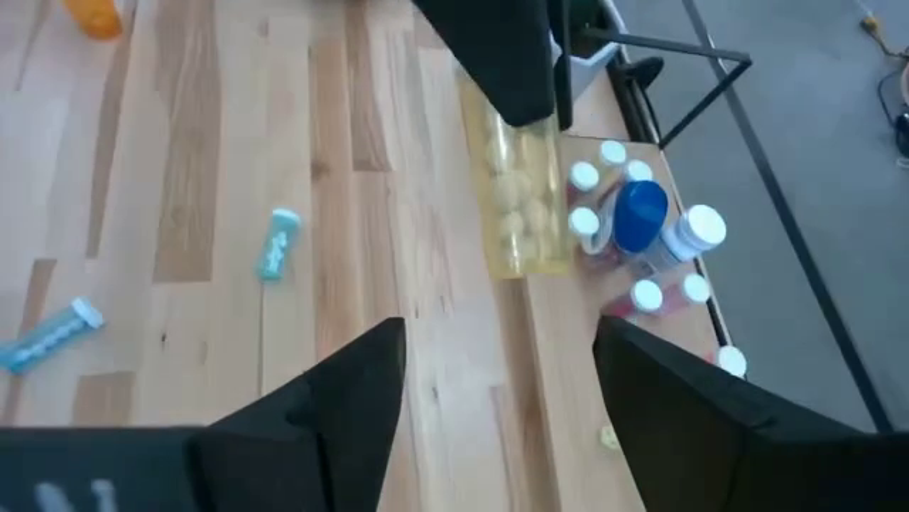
[request] What's the cap at (642,204)'s width? Report lengths in centimeters. No need to be exact. Say it as you would aloud.
[reply] four centimetres
[request] Okay, and how long is the cap at (642,204)? Report lengths in centimeters. No need to be exact. Say it as you would aloud.
[reply] six centimetres
[request] What is the distance between the camera and the pale yellow bottle at (516,172)? Report lengths in centimeters. No need to be exact. Say it as you would aloud.
[reply] eleven centimetres
